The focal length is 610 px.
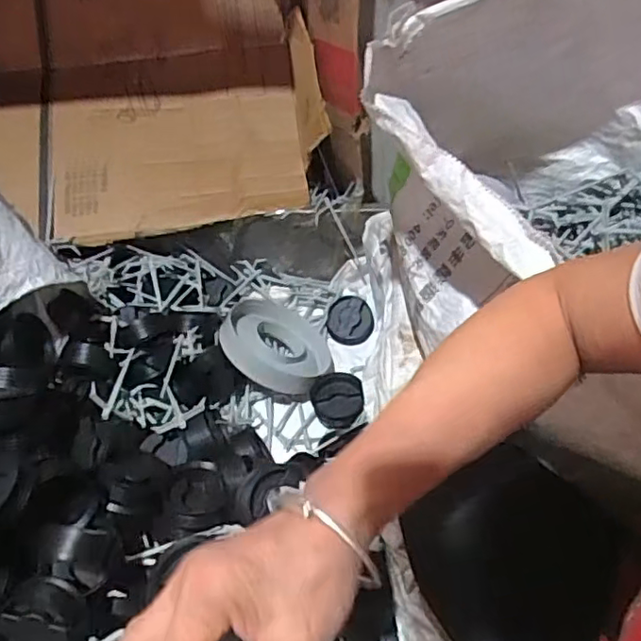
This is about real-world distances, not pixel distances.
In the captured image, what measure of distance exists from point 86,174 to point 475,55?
67.0 cm

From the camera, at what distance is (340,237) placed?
98.6 centimetres

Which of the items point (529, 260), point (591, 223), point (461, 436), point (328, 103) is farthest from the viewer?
point (328, 103)

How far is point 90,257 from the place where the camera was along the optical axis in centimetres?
96.9

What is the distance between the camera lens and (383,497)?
0.987 feet

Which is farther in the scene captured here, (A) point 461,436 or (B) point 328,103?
(B) point 328,103

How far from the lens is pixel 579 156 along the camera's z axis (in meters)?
0.74

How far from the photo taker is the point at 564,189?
77.1cm

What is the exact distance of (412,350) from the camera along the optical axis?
2.317ft

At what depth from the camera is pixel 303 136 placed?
3.080ft

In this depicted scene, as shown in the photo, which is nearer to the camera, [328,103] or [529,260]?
[529,260]

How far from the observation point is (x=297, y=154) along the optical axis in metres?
1.03

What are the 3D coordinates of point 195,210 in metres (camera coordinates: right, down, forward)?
(-0.196, -0.174, 0.974)

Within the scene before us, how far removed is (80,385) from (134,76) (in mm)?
633

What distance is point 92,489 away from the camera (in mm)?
627

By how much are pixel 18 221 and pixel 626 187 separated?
72.7cm

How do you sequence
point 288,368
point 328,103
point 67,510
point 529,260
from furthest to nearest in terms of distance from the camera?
point 328,103 > point 288,368 > point 67,510 > point 529,260

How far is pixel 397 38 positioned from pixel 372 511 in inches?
17.26

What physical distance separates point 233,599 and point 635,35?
2.180 feet

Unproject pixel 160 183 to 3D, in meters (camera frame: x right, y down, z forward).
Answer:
(-0.258, -0.220, 0.997)

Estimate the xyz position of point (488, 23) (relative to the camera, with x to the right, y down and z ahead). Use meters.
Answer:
(0.160, -0.282, 0.572)

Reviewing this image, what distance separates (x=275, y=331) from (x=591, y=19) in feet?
1.82
